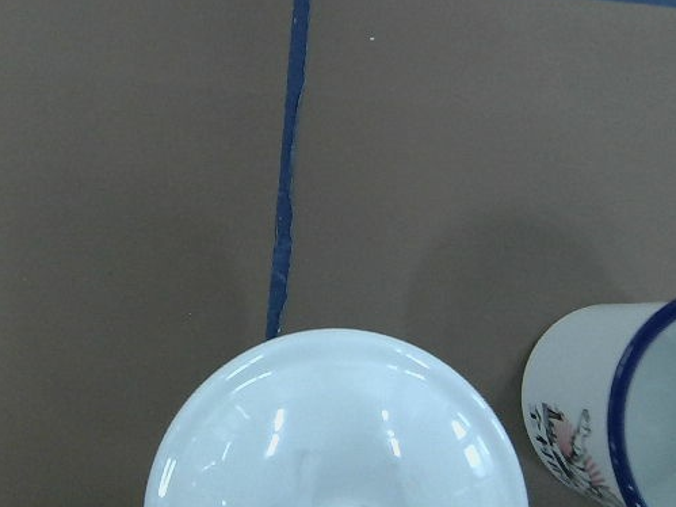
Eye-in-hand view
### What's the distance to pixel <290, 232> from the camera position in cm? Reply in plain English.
Looking through the camera, pixel <290, 232> is about 33.1 centimeters away.

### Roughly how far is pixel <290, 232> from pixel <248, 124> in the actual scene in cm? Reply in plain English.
Pixel <290, 232> and pixel <248, 124> sit about 6.3 centimeters from each other.

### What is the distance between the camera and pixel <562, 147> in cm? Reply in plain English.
The depth of pixel <562, 147> is 35.2 centimeters.

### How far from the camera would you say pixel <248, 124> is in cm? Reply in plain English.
Pixel <248, 124> appears at a camera distance of 33.4 centimeters.

